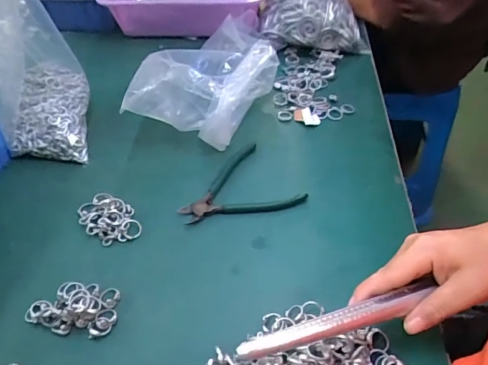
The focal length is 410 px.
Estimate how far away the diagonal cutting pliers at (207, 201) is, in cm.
50.9
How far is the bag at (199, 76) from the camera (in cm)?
55.5
